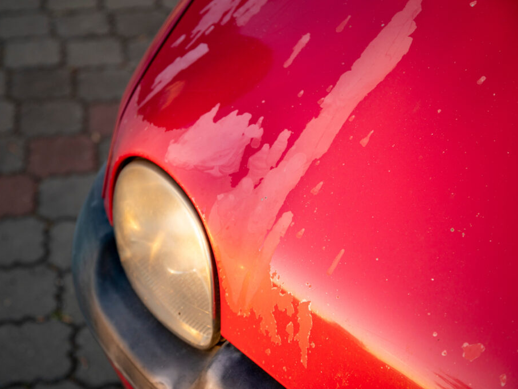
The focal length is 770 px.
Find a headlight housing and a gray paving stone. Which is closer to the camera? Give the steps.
Headlight housing: pixel (166, 251), depth ≈ 112.4 cm
Gray paving stone: pixel (27, 351), depth ≈ 178.4 cm
Comparison: 112.4 < 178.4
Answer: headlight housing
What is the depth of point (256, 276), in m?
1.023
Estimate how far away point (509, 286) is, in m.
0.945
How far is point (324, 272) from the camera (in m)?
0.983
